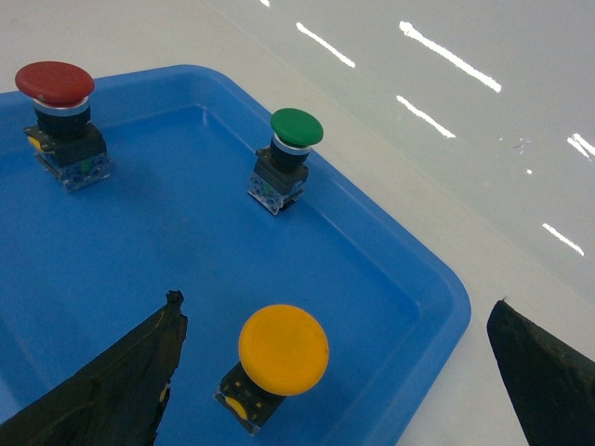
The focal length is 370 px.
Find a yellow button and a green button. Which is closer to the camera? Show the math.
Yellow button: at (284, 344), depth ≈ 15.1 cm
Green button: at (296, 127), depth ≈ 25.4 cm
Depths: 15.1 < 25.4
Answer: yellow button
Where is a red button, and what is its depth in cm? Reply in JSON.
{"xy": [59, 84], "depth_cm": 20.9}
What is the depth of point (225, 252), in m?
0.264
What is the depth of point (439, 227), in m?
0.370
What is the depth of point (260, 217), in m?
0.294
